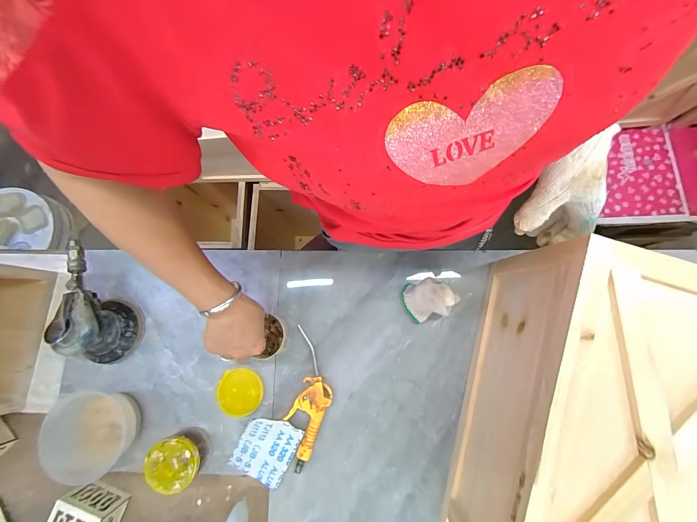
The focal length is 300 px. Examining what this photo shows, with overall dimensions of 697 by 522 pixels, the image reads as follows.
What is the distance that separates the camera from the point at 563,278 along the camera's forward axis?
0.355m

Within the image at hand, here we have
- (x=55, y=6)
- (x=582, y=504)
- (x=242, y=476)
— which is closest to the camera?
(x=55, y=6)

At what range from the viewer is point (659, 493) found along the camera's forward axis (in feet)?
0.982

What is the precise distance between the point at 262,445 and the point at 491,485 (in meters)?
0.363

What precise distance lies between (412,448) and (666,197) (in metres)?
0.983

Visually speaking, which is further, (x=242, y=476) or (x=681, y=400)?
(x=242, y=476)

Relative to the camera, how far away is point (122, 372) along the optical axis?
1.792 feet

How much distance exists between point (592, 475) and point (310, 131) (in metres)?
0.428

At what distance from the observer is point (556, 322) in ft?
1.122

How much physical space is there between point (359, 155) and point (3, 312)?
2.726 feet

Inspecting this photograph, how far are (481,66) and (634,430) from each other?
0.395 metres

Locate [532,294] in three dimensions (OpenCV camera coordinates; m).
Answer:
(0.258, 0.047, 0.420)

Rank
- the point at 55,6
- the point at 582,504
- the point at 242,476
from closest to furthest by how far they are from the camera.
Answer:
the point at 55,6, the point at 582,504, the point at 242,476

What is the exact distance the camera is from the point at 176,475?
46.3cm

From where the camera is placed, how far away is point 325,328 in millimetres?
559

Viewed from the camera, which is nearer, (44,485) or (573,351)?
(573,351)

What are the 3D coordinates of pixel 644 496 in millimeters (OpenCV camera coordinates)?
(300, 240, 302)

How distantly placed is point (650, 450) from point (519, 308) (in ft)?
0.637

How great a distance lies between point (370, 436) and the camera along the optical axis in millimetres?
520

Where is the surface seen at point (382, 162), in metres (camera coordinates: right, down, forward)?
(0.020, -0.059, 0.180)

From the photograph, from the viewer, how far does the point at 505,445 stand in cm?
38.8

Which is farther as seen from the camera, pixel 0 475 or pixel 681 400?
pixel 0 475

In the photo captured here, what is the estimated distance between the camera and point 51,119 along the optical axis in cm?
19.1
